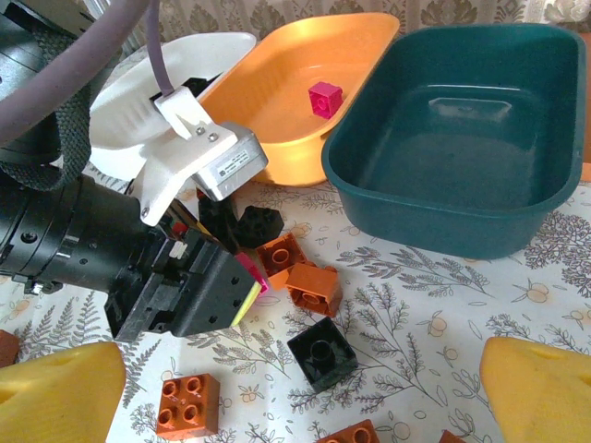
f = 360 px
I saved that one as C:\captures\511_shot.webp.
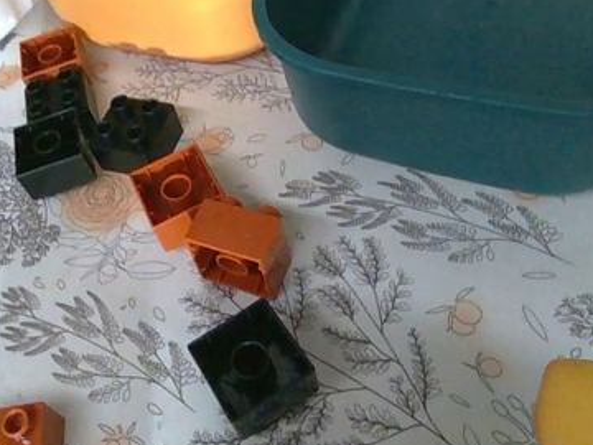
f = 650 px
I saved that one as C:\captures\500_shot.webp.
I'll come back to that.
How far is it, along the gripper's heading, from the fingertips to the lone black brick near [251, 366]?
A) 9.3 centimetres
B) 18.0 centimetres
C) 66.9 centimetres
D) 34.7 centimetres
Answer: A
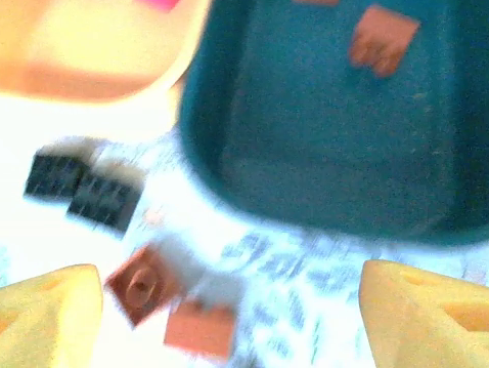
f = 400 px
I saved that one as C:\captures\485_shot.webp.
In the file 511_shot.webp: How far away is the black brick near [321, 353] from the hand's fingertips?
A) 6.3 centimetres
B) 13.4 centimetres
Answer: B
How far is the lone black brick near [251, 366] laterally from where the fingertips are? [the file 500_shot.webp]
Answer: 1.3 centimetres right
